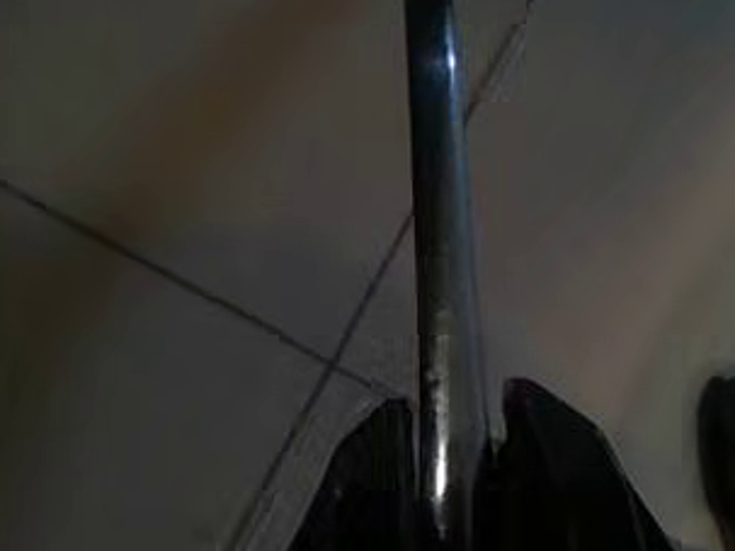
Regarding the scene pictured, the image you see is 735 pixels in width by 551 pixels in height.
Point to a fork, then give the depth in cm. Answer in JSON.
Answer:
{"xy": [430, 78], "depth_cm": 11.9}

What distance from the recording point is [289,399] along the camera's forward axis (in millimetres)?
647

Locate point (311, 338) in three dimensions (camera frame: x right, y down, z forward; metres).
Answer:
(-0.037, 0.042, 0.650)

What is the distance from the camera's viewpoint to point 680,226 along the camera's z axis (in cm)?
66.3

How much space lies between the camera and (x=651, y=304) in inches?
26.01

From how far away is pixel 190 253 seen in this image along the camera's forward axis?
66.0 cm

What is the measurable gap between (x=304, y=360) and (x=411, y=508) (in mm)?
569

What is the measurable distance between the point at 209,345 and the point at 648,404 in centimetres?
29.6

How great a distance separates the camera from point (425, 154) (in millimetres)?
114

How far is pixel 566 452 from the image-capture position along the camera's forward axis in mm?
87

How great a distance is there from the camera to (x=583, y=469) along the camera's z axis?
85mm

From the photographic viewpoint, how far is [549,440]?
8.8 cm

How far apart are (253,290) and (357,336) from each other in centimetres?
7.5

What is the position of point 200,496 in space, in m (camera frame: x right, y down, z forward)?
(-0.110, 0.146, 0.649)

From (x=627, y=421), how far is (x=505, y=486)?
0.599 meters
